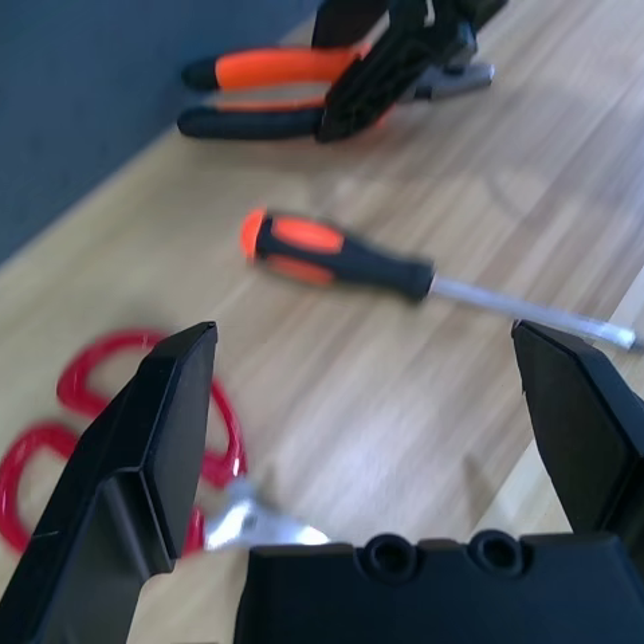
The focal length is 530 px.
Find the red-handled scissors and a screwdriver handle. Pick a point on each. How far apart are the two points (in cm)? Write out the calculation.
Red-handled scissors: pixel (47, 435), depth ≈ 22.2 cm
Screwdriver handle: pixel (313, 251), depth ≈ 23.9 cm
Gap in the image plane ≈ 13.6 cm
Depth gap = 23.9 - 22.2 = 1.7 cm
Straight-line distance = √(gap in the image plane² + depth gap²) = √(13.6² + 1.7²) = 13.7 cm
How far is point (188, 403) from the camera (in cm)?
10.4
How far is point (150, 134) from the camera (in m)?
0.269
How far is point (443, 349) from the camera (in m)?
0.235
